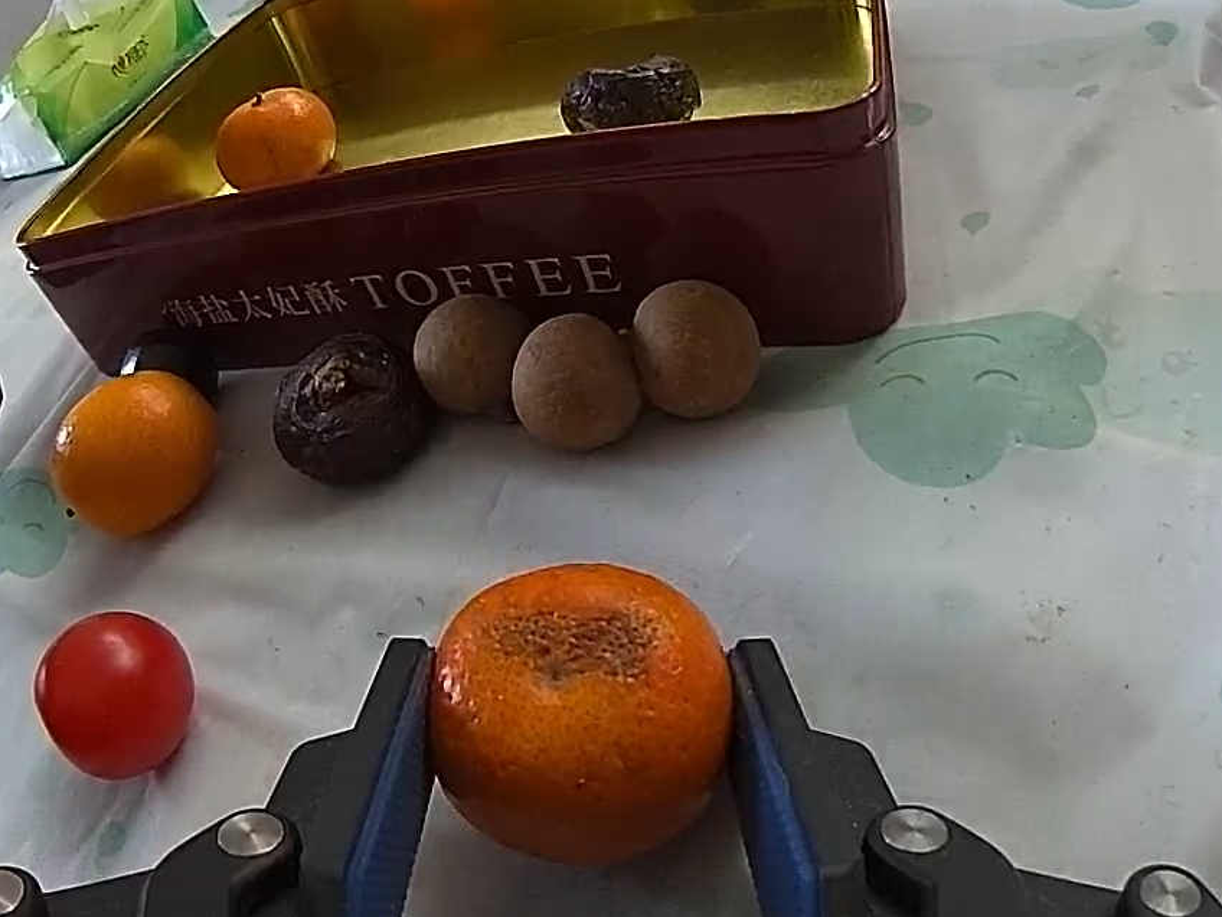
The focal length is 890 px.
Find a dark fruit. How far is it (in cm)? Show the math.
Pixel: (350, 411)
Edges: (315, 351), (384, 481)
Size in pixels = √((384 − 315)² + (481 − 351)²) = 147 px
True size ≈ 3.1 cm
Distance from the camera = focal length × true size ÷ size in pixels = 890 × 3.1 ÷ 147 = 18.8 cm
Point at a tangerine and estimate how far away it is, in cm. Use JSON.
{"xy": [584, 714], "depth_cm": 10.0}
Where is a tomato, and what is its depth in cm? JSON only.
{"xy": [113, 695], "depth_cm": 13.4}
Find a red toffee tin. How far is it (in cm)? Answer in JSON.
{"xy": [732, 267], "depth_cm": 16.5}
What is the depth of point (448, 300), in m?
0.189
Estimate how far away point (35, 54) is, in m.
0.409
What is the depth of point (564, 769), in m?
0.099
